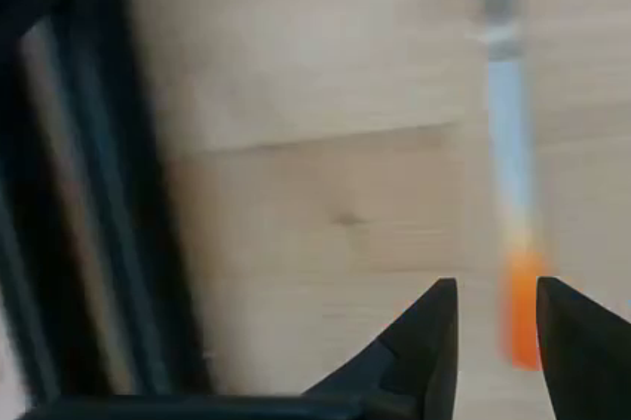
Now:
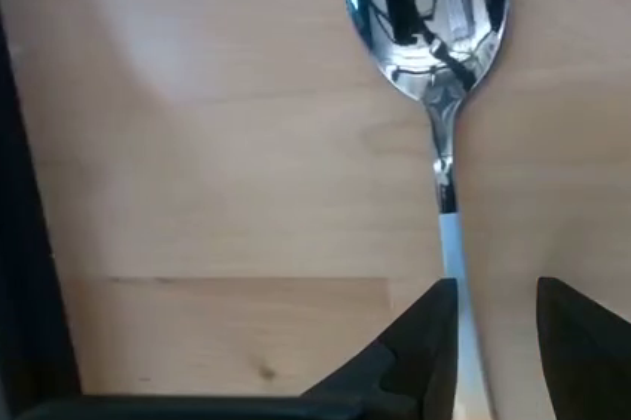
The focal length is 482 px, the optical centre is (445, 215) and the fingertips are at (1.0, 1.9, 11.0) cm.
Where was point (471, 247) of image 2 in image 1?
[526, 90]
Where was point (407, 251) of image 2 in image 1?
[474, 97]
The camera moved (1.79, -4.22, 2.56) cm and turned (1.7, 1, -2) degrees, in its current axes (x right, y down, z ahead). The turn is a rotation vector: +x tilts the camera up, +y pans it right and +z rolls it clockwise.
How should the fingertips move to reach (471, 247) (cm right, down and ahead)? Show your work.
In image 1: (526, 90)
Lens distortion: small
With the camera's turn undone = (526, 90) rotated by (-1.7, -1, 2) degrees = (521, 108)
Disparity in y = 108 - 247 = -139 px
Pixels from centre = 108 - 215 = -107 px
Depth = (focal length · move down - pixels from centre · move ahead) / disparity = (482 · (-4.22) - (-107) · 2.56) / (-139) = (-2034.04 - (-273.92)) / (-139) = -1760.12 / (-139) = 12.7 cm
Right of the camera = (x - centre x) · depth / focal length = (471 - 445) · 12.7 / 482 = 0.7 cm
Down from the camera = (y - centre y) · depth / focal length = (247 - 215) · 12.7 / 482 = 0.8 cm
From the fingertips = (right, down, depth) - fingertips = (0.7, 0.8, 12.7) - (1.0, 1.9, 11.0) = (-0.3, -1.1, 1.7) cm
Between the fingers? no
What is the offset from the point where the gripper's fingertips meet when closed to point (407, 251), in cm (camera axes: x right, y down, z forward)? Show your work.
In image 1: (474, 97)
Lens distortion: small
With the camera's turn undone = (474, 97) rotated by (-1.7, -1, 2) degrees = (469, 113)
Disparity in y = 113 - 251 = -138 px
Pixels from centre = 113 - 215 = -102 px
Depth = (focal length · move down - pixels from centre · move ahead) / disparity = (482 · (-4.22) - (-102) · 2.56) / (-138) = (-2034.04 - (-261.12)) / (-138) = -1772.92 / (-138) = 12.8 cm
Right of the camera = (x - centre x) · depth / focal length = (407 - 445) · 12.8 / 482 = -1.0 cm
Down from the camera = (y - centre y) · depth / focal length = (251 - 215) · 12.8 / 482 = 1.0 cm
From the fingertips = (right, down, depth) - fingertips = (-1.0, 1.0, 12.8) - (1.0, 1.9, 11.0) = (-2.0, -0.9, 1.8) cm
Between the fingers? no
